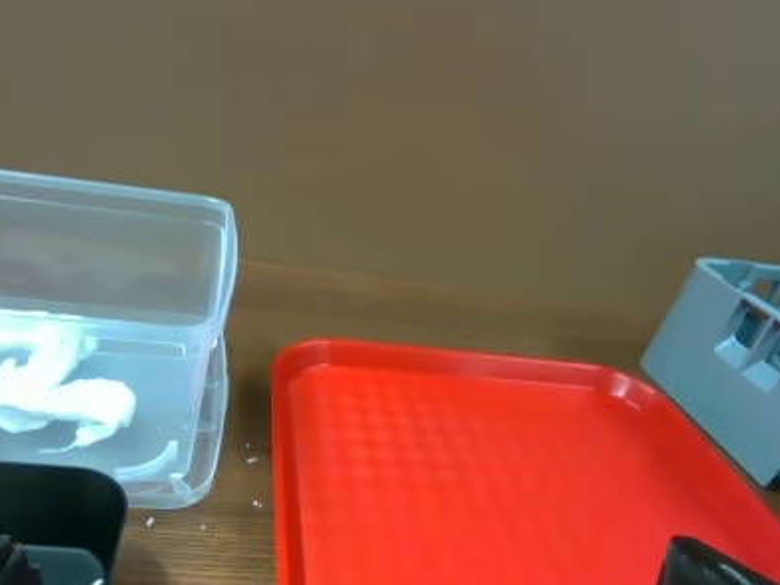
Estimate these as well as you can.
Measured at the fingertips, my distance to the black tray at column 10, row 504 is 238 mm.
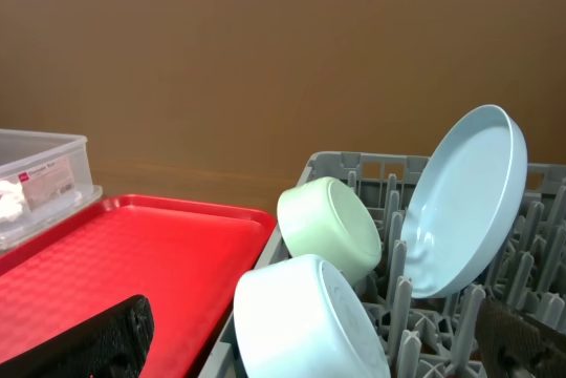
Measured at the fingertips, my distance to the blue bowl at column 298, row 319 is 91 mm.
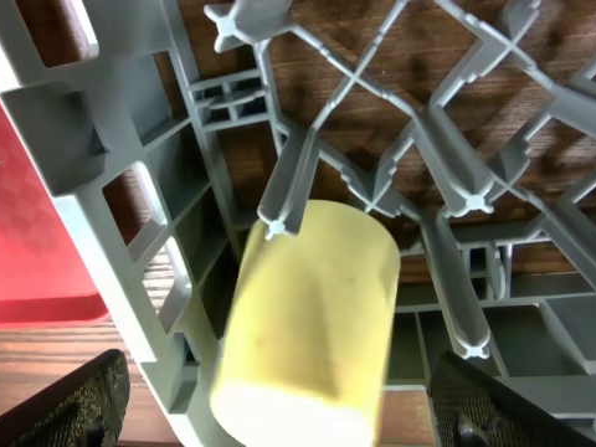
Measured at the fingertips, my distance to the cup at column 314, row 312 is 52 mm.
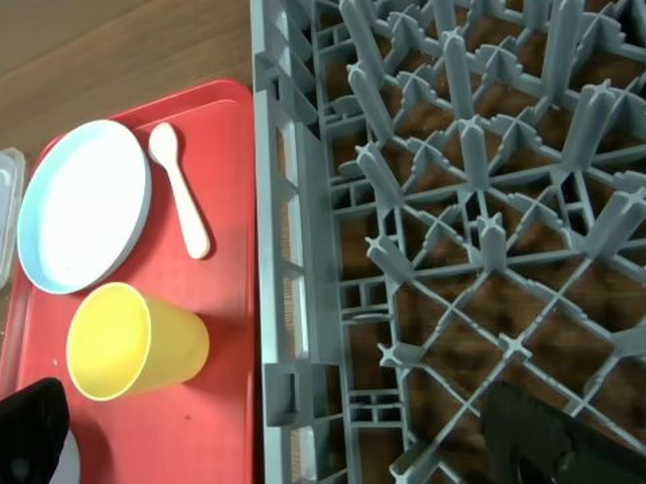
Measured at the fingertips, my distance to the plate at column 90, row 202 is 416 mm.
